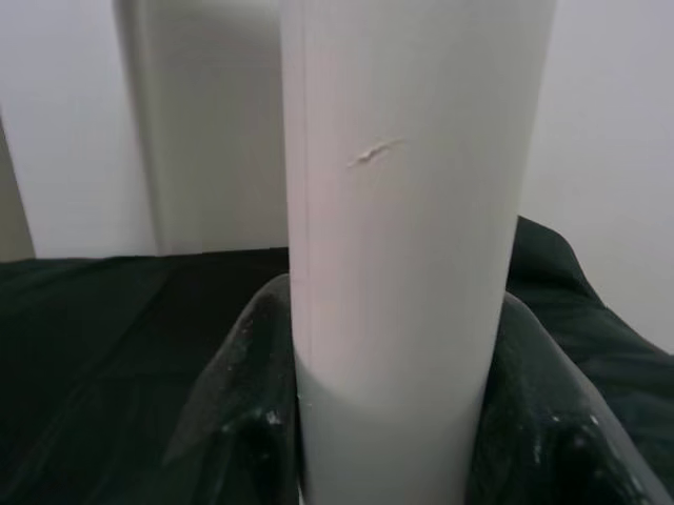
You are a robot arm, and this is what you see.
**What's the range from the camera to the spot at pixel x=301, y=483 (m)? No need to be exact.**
approximately 0.07 m

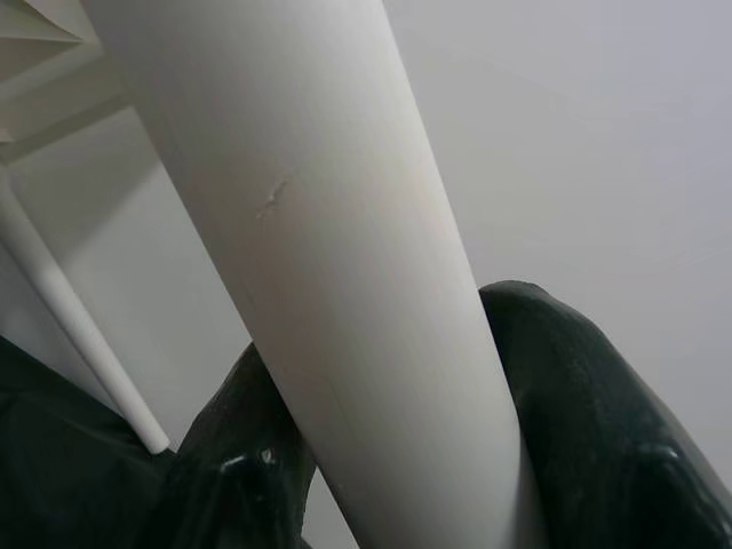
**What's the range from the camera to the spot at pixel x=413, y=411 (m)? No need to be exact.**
approximately 0.06 m

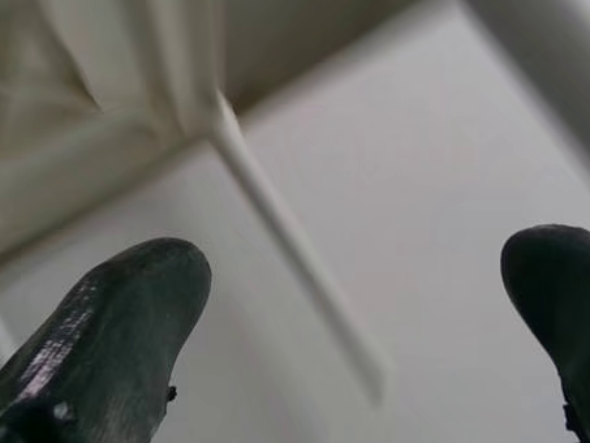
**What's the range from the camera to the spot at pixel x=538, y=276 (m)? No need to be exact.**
approximately 0.09 m

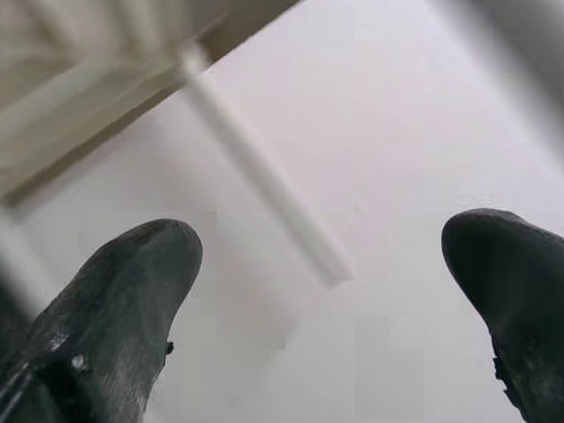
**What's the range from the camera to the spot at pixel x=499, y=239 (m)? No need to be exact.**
approximately 0.08 m

